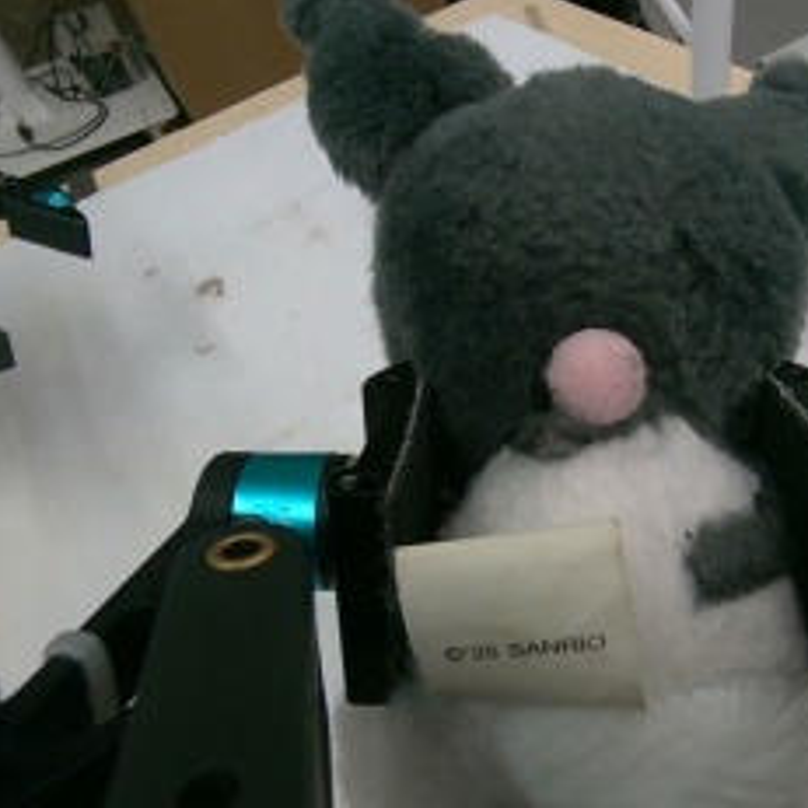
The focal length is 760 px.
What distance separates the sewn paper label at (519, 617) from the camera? Roughly 7 cm from the viewpoint.
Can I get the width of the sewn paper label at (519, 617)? Something like 2 cm.
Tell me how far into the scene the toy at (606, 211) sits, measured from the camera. 8 cm from the camera.
